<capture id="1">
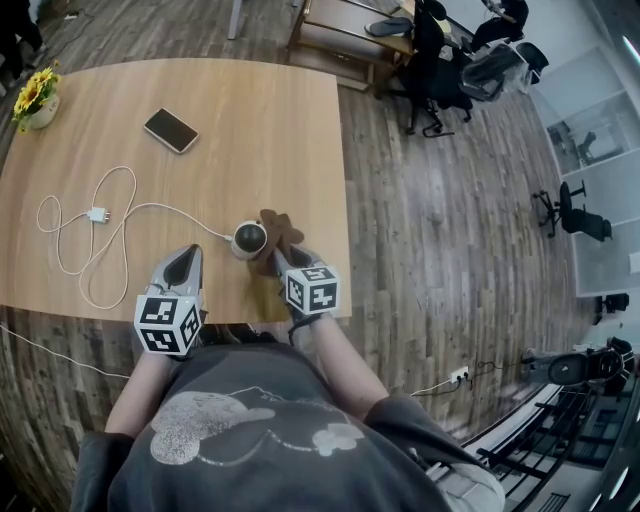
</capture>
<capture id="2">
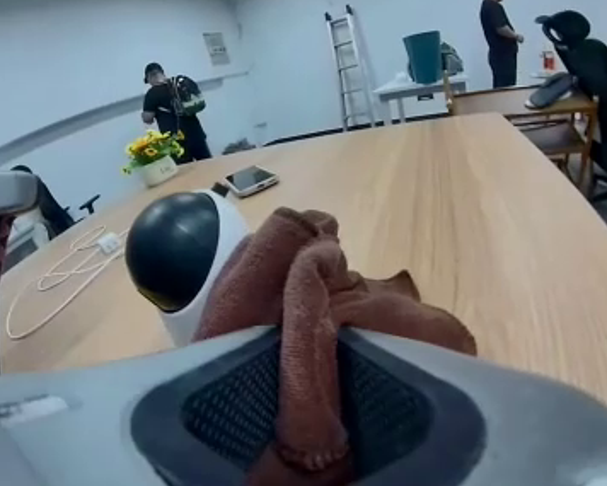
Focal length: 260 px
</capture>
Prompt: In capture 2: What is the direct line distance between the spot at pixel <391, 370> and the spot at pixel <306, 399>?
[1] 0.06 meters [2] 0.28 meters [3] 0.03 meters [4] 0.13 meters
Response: 3

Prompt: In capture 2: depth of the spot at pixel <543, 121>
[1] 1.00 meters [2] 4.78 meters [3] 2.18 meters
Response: 1

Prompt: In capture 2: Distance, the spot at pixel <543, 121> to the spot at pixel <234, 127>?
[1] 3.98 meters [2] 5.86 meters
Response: 1

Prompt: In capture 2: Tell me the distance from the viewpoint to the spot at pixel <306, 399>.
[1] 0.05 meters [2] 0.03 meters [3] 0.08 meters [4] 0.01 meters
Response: 3

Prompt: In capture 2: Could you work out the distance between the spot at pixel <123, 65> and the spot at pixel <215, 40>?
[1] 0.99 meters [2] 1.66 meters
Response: 2

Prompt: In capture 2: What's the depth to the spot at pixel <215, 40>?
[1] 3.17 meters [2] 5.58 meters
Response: 1

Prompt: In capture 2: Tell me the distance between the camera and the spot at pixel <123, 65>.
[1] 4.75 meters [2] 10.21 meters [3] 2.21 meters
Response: 3

